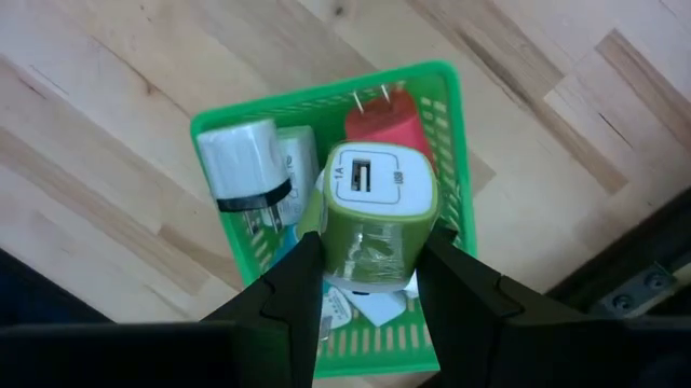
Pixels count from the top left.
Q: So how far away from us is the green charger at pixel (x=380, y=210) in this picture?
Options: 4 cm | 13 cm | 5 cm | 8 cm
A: 8 cm
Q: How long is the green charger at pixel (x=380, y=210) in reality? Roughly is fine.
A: 4 cm.
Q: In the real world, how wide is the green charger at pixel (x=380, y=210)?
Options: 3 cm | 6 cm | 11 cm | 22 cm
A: 3 cm
